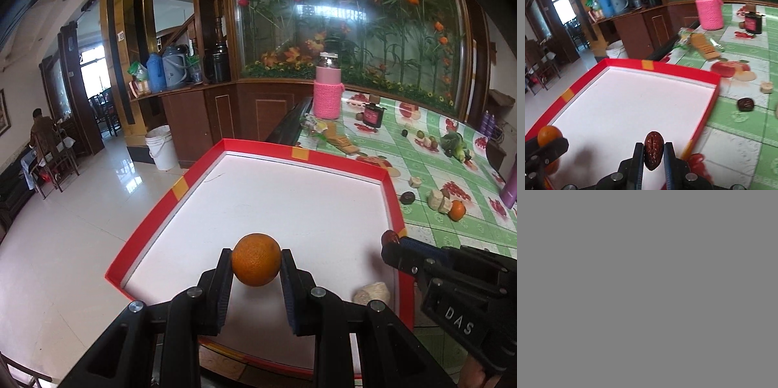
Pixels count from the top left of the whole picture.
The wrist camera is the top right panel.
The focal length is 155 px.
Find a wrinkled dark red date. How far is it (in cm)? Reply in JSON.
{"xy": [653, 156], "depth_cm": 10.7}
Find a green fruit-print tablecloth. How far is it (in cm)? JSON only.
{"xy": [767, 156], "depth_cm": 13.1}
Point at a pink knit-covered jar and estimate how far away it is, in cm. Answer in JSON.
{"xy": [709, 10], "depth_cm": 36.1}
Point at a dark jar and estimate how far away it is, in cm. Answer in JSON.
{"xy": [753, 23], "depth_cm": 31.6}
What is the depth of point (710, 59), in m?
0.29
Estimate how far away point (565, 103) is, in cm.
27.9
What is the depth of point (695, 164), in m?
0.16
